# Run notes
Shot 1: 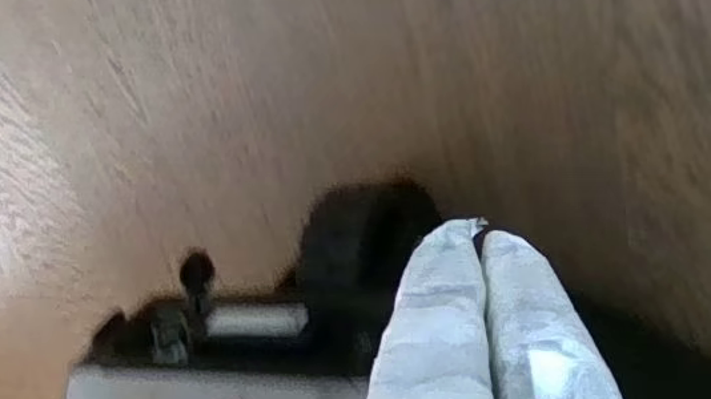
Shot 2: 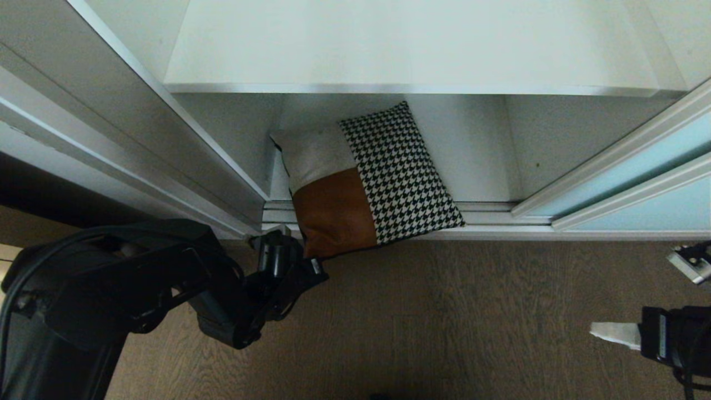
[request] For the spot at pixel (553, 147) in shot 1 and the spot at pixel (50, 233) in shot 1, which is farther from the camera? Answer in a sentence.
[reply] Looking at the spot at pixel (553, 147) in shot 1 and the spot at pixel (50, 233) in shot 1, the one further back is the spot at pixel (50, 233) in shot 1.
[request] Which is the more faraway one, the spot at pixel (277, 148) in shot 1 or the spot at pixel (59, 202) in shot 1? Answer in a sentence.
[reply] Of the spot at pixel (277, 148) in shot 1 and the spot at pixel (59, 202) in shot 1, the one sitting further away is the spot at pixel (59, 202) in shot 1.
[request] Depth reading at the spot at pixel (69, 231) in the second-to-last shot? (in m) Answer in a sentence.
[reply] The camera is separated from the spot at pixel (69, 231) in the second-to-last shot by 0.868 m.
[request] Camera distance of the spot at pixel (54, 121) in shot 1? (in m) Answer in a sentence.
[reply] In camera coordinates, the spot at pixel (54, 121) in shot 1 has a depth of 0.786 m.
